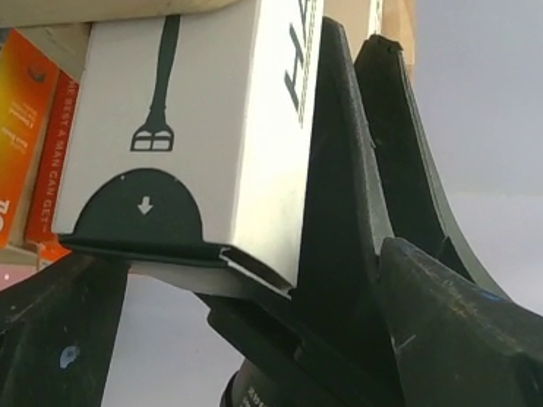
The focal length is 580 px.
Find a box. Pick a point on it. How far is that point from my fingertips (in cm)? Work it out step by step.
Where the fingertips would meet: pixel (250, 249), depth ≈ 14.9 cm
Box: pixel (185, 180), depth ≈ 9.1 cm
Forward = object depth − fingertip depth = 9.1 − 14.9 = -5.8 cm
Right of the fingertips ≈ -1.0 cm
Down from the fingertips ≈ -1.8 cm
Distance = √(forward² + right² + down²) = √((-5.8)² + (-1.0)² + (-1.8)²) = 6.2 cm
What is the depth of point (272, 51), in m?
0.101
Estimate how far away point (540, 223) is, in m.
0.886
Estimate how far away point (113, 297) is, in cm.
13.9
